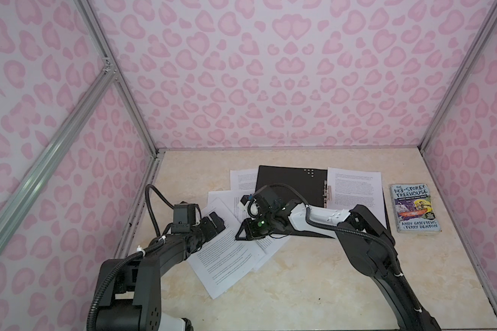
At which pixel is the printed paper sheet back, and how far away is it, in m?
(240, 180), 1.129 m
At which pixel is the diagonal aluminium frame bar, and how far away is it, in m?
(67, 131), 0.732 m
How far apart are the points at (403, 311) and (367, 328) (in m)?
0.211
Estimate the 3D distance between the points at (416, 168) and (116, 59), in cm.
119.7
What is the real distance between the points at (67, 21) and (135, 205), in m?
0.639
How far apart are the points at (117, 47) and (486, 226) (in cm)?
134.3
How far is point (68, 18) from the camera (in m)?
0.779
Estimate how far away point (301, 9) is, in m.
0.852
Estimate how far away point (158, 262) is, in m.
0.486
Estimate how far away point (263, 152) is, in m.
1.224
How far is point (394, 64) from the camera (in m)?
0.977
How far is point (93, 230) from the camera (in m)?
0.883
